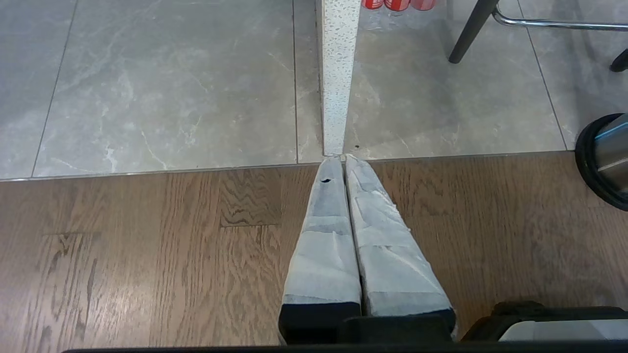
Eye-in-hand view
Distance between the point at (x=176, y=142) and the point at (x=521, y=54) please
I need it in centimeters.
87.6 cm

How far into the scene is the point at (x=133, y=106), counting from the camera, in centimeters?
77.4 cm

I'm trying to tell which is farther from the camera, the point at (x=521, y=54) or the point at (x=163, y=228).
The point at (x=521, y=54)

Tell me the distance from the viewpoint to the point at (x=561, y=82). I need it in centimeters.
76.7 cm

What depth does the camera see the point at (x=176, y=142) at, in centimeters?
74.0 cm

I'd like the distance from the camera to the point at (x=562, y=67). I need it in centimeters.
78.0 cm

At what distance from the camera does the point at (x=477, y=168) appear, in centimeters?
70.6 cm

